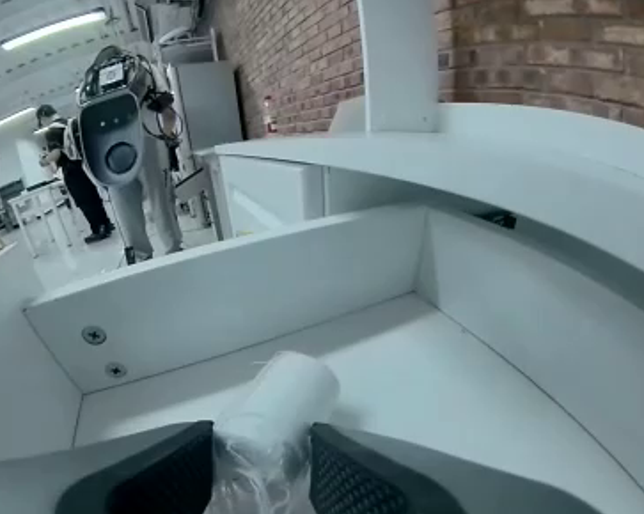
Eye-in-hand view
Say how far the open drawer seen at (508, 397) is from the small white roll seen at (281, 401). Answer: 5.7 in
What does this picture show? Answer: A gripper holds a white cylindrical item in clear plastic wrap inside an open white drawer, with a robot, people and a brick wall in the background.
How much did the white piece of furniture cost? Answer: Can't tell from the photo
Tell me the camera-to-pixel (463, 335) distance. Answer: 7.6 in
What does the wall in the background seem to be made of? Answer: Brick
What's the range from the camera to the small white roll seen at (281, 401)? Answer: 3.8 in
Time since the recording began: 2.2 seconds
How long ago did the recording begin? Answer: 2.2 seconds
